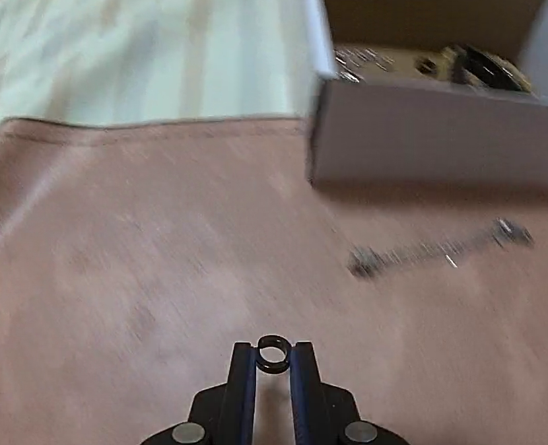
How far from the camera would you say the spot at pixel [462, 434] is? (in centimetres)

14.5 centimetres

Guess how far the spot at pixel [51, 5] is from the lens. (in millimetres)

278 millimetres

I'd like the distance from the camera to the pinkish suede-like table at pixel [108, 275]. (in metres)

0.174 metres

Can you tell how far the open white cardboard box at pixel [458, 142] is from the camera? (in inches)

6.7 inches

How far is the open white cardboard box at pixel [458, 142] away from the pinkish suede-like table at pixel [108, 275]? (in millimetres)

171 millimetres

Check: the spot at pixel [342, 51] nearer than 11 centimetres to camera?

no

